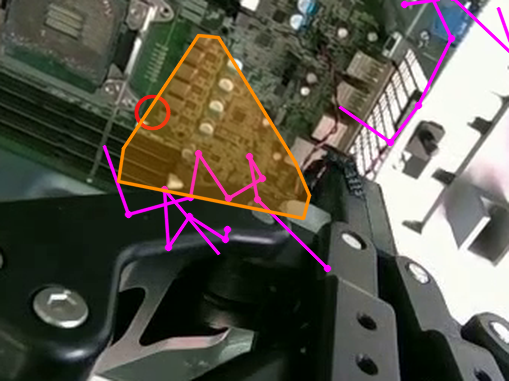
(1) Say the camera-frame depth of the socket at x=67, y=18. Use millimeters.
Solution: 335 millimetres
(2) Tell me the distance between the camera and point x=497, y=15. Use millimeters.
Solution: 170 millimetres
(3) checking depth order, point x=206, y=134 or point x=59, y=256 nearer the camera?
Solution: point x=59, y=256
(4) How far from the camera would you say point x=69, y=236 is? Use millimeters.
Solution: 90 millimetres
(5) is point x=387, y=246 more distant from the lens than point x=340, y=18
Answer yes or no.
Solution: no
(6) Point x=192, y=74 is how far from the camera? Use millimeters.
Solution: 338 millimetres
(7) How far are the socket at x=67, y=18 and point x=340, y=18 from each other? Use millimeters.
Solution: 146 millimetres
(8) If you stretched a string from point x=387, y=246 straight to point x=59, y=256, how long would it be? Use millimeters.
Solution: 77 millimetres
